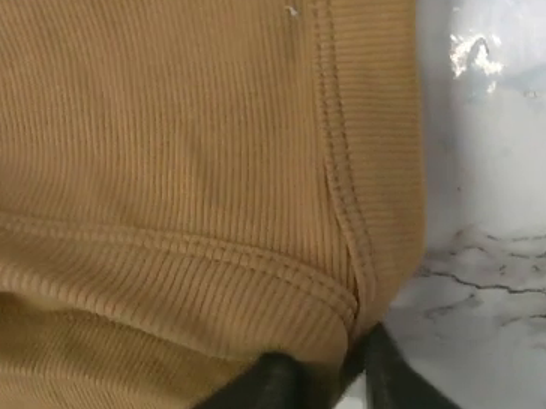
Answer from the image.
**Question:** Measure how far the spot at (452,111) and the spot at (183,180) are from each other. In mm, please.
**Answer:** 66 mm

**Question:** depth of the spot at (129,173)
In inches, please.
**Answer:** The spot at (129,173) sits about 5.9 in away.

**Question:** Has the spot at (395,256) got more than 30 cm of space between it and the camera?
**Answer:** no

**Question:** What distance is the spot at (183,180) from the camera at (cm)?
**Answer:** I'd estimate 14.4 cm.

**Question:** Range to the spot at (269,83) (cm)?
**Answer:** Maybe 13.8 cm.

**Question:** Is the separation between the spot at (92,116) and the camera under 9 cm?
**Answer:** no

